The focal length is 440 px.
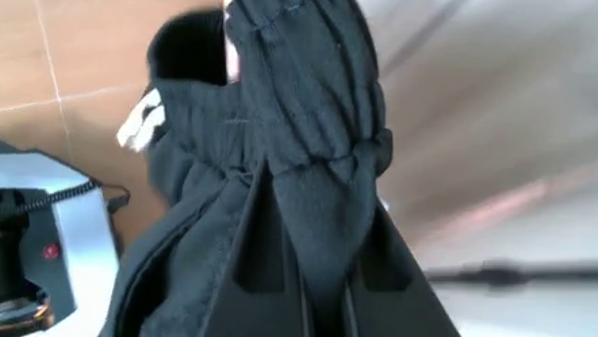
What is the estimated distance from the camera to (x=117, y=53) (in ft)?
4.212

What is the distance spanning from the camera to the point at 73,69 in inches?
48.59

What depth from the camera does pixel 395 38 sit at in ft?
3.364

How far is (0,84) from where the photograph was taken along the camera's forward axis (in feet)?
3.817

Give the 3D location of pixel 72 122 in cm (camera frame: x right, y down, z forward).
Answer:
(-64.7, -13.1, 120.0)

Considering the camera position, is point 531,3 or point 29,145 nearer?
point 531,3

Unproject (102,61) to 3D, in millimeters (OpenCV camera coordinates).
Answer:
(-589, -318, 1264)

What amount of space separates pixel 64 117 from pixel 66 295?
1.815 ft

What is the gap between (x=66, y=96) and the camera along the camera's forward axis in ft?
3.972

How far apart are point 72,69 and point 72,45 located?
7.7 centimetres

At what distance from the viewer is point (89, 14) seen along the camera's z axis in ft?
4.209

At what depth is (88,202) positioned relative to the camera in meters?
0.940

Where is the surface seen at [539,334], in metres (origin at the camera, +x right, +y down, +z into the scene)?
(0.464, 0.323, 0.860)

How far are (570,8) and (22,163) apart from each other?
107.7 cm

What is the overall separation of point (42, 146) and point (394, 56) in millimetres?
968

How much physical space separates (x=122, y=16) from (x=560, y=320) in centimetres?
135.7

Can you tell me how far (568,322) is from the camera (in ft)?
2.572

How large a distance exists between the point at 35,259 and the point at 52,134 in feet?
1.405

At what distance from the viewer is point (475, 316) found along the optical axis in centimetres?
103.9
